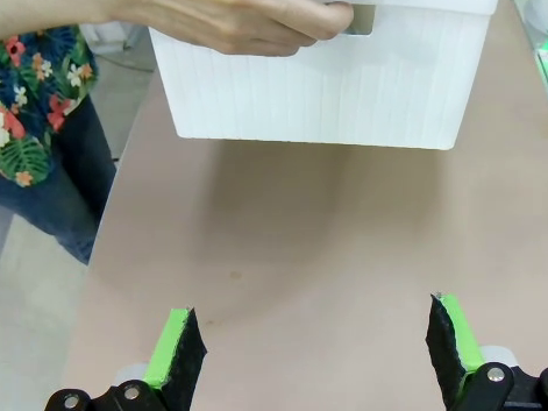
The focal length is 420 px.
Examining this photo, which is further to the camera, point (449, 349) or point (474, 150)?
point (474, 150)

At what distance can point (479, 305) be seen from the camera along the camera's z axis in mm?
403

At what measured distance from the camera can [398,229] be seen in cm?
45.8

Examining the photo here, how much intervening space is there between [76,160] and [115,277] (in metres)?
0.515

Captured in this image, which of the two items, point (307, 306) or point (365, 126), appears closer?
point (365, 126)

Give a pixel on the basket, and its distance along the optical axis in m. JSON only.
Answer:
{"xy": [375, 73], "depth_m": 0.313}

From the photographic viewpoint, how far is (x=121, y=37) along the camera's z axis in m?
2.117

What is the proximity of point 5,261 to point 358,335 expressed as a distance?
1774mm

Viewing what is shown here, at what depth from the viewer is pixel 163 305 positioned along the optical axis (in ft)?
1.500

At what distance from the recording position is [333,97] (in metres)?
0.334

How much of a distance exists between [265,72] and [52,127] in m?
0.499

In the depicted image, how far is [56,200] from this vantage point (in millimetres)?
785

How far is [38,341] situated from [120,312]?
4.217ft

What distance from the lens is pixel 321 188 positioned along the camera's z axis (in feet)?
1.630

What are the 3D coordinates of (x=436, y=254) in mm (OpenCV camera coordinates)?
(178, 55, 438)

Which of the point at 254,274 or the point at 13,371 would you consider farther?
the point at 13,371

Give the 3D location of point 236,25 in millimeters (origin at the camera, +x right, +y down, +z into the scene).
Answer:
(-21, -99, 217)

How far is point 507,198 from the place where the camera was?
1.485 feet
